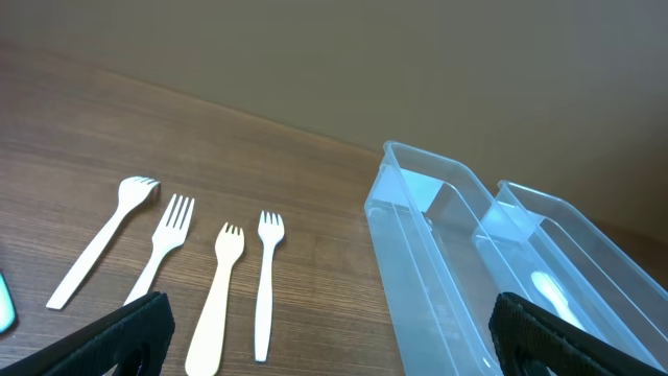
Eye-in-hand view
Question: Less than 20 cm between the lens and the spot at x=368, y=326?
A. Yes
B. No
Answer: B

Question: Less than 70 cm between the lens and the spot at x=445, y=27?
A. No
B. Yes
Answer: B

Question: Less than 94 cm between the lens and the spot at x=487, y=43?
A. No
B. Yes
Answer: B

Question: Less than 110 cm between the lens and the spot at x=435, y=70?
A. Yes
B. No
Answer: A

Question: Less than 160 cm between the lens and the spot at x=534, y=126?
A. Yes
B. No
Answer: A

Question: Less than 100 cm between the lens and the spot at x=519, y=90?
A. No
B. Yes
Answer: B

